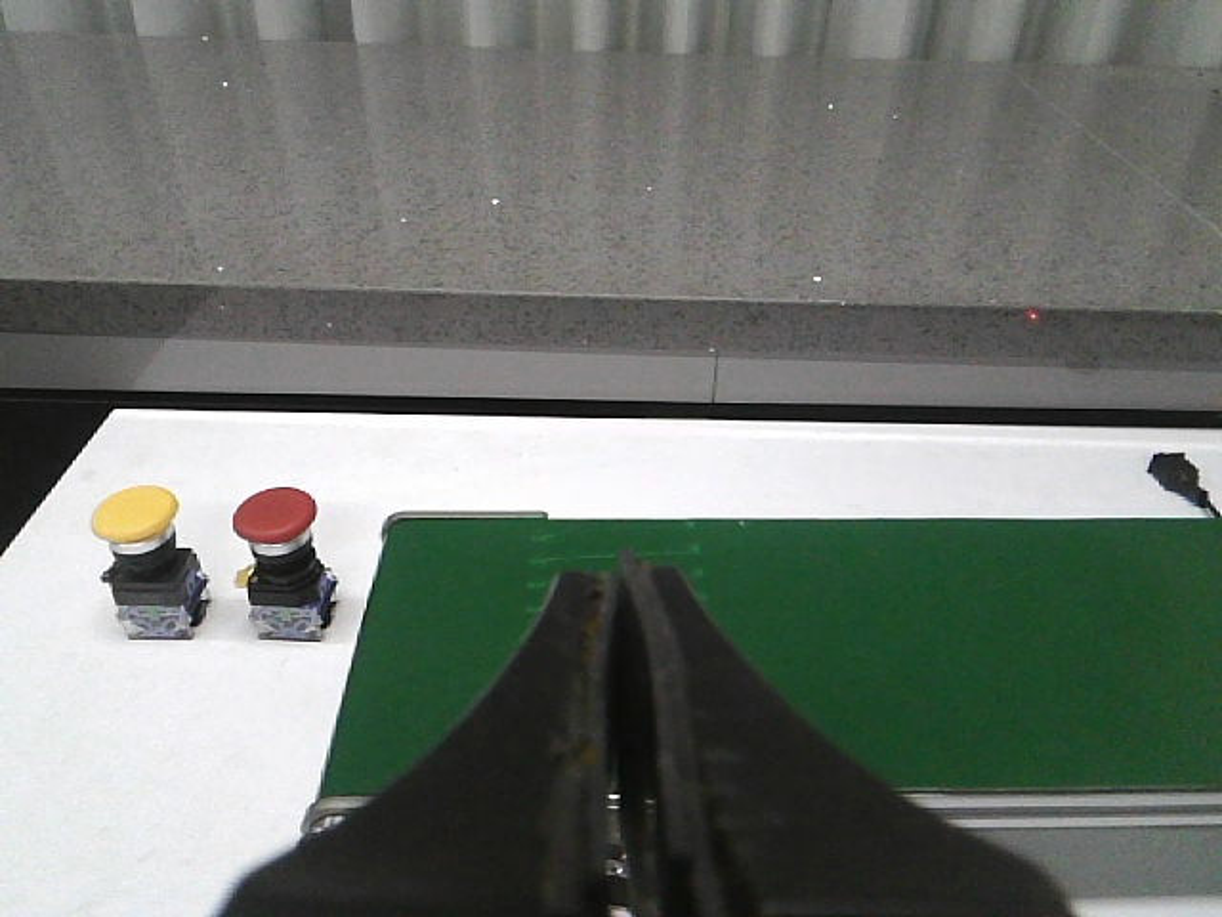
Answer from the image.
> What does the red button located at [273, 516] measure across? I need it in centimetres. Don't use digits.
four centimetres
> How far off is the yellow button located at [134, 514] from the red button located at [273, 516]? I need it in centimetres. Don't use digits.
seven centimetres
